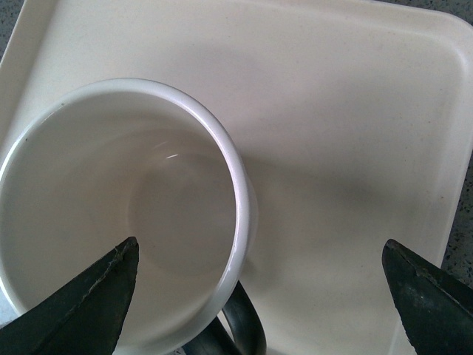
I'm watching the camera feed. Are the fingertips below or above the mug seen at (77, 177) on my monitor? The fingertips appear below the mug seen at (77, 177) in the image.
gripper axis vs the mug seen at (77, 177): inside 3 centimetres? No.
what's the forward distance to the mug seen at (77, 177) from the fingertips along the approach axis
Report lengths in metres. I'd say 0.039 metres.
